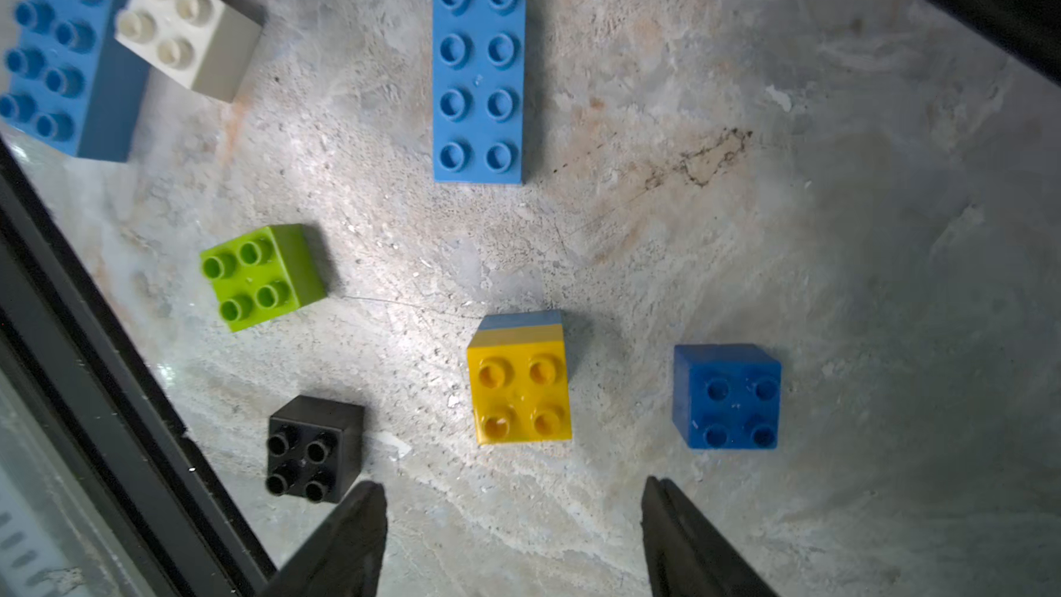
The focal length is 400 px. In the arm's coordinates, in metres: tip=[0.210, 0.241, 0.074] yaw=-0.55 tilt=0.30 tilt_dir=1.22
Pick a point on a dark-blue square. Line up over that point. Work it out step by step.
Dark-blue square: pixel (725, 377)
Going straight down, the gripper lands at: (516, 414)
Error right in the image ≈ 0.074 m
Error up in the image ≈ 0.008 m
Image right, in the arm's axes = (cos(yaw), sin(yaw)) = (cos(-0.55), sin(-0.55)) = (0.853, -0.523)
Image up, in the arm's axes = (-sin(yaw), cos(yaw)) = (0.523, 0.853)
Move = error right · image right + error up · image up = 0.074 · (0.853, -0.523) + 0.008 · (0.523, 0.853) = (0.067, -0.032) m
Goal = tip + move = (0.210, 0.241) + (0.067, -0.032) = (0.277, 0.209) m
Distance to move = √(0.067² + (-0.032)²) = 0.074 m
Already lined up (within 0.02 m)? 0.074 ≥ 0.02, so no
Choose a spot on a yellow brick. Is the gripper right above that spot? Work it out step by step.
Yellow brick: pixel (517, 358)
Going straight down, the gripper lands at: (516, 414)
Error right in the image ≈ 0.001 m
Error up in the image ≈ 0.018 m
Image right, in the arm's axes = (cos(yaw), sin(yaw)) = (cos(-0.55), sin(-0.55)) = (0.853, -0.523)
Image up, in the arm's axes = (-sin(yaw), cos(yaw)) = (0.523, 0.853)
Move = error right · image right + error up · image up = 0.001 · (0.853, -0.523) + 0.018 · (0.523, 0.853) = (0.010, 0.015) m
Goal = tip + move = (0.210, 0.241) + (0.010, 0.015) = (0.220, 0.256) m
Distance to move = √(0.010² + 0.015²) = 0.018 m
Lined up (within 0.02 m)? 0.018 < 0.02, so yes
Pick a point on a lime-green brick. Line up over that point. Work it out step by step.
Lime-green brick: pixel (258, 269)
Going straight down, the gripper lands at: (516, 414)
Error right in the image ≈ -0.099 m
Error up in the image ≈ 0.041 m
Image right, in the arm's axes = (cos(yaw), sin(yaw)) = (cos(-0.55), sin(-0.55)) = (0.853, -0.523)
Image up, in the arm's axes = (-sin(yaw), cos(yaw)) = (0.523, 0.853)
Move = error right · image right + error up · image up = -0.099 · (0.853, -0.523) + 0.041 · (0.523, 0.853) = (-0.063, 0.087) m
Goal = tip + move = (0.210, 0.241) + (-0.063, 0.087) = (0.147, 0.328) m
Distance to move = √((-0.063)² + 0.087²) = 0.107 m
Already lined up (within 0.02 m)? 0.107 ≥ 0.02, so no
